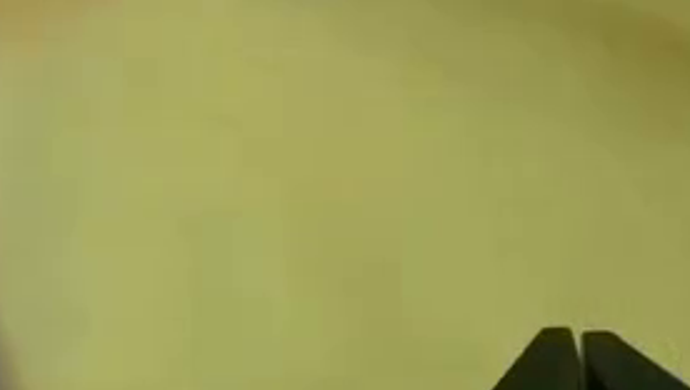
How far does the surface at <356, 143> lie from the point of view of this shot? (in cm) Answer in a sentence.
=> In this image, the depth of the surface at <356, 143> is roughly 16.9 cm.
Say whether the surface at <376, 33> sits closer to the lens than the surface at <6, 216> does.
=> yes
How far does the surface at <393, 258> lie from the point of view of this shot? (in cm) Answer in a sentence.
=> The surface at <393, 258> lies at roughly 16.9 cm from the camera.
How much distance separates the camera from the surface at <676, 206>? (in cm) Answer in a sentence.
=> The surface at <676, 206> is at a depth of 14.5 cm.
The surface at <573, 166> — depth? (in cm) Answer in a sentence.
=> The surface at <573, 166> sits 15.2 cm from the camera.
